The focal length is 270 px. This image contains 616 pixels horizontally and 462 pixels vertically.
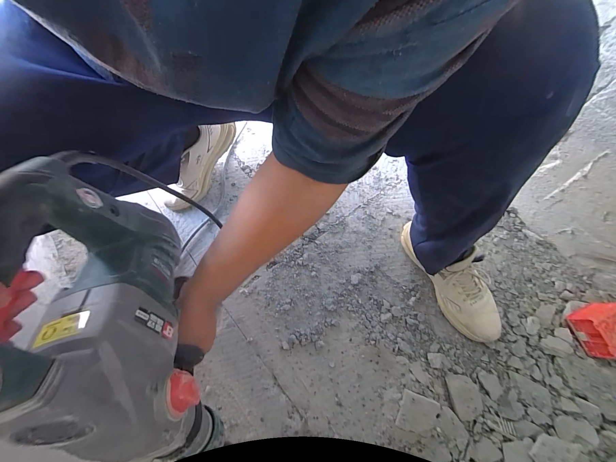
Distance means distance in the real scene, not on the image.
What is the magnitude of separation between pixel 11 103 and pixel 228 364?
51.1 centimetres

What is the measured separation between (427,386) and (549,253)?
437 mm

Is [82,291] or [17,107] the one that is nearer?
[82,291]

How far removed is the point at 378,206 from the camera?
2.288 feet

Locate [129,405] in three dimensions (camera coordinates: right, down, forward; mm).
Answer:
(-143, 141, 216)

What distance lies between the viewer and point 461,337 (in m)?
0.562

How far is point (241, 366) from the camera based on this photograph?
1.785ft

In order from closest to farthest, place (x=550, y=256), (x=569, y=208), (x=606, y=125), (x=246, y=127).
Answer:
(x=606, y=125) < (x=569, y=208) < (x=550, y=256) < (x=246, y=127)

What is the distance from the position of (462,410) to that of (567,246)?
1.439 ft

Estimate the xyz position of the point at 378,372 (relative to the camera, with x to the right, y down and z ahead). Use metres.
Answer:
(0.141, 0.285, 0.540)

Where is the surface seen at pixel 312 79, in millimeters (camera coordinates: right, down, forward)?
(3, -106, 187)

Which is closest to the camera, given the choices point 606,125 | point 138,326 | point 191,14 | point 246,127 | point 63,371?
point 191,14

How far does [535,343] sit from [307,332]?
0.468 meters

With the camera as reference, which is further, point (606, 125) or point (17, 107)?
point (606, 125)

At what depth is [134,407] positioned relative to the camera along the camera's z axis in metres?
0.218

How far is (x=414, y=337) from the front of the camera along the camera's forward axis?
0.564 meters

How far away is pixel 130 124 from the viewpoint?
0.396m

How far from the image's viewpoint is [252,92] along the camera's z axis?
20.4cm

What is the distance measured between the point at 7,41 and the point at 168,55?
0.283m

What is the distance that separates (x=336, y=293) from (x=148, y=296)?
1.358 feet

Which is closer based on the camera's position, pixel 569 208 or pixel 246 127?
pixel 569 208

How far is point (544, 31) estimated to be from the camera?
19.7cm

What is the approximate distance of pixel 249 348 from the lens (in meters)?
0.558
